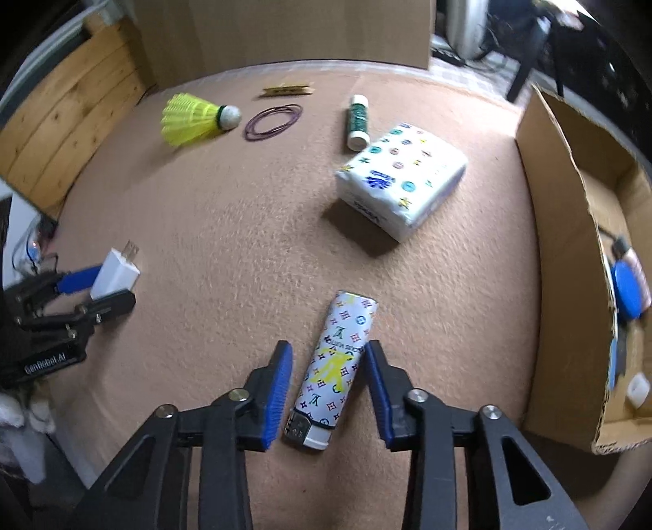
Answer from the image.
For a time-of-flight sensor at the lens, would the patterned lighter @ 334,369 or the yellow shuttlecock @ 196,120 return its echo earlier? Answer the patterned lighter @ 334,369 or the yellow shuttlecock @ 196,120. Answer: the patterned lighter
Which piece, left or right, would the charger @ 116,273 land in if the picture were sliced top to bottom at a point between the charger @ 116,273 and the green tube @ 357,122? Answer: left
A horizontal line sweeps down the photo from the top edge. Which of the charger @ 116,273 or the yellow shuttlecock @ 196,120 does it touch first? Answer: the yellow shuttlecock
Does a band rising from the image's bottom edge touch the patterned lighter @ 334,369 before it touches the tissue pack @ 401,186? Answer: yes
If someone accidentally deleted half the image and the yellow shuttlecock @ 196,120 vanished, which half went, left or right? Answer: left
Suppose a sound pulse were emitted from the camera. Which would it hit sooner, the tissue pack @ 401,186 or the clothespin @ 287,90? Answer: the tissue pack
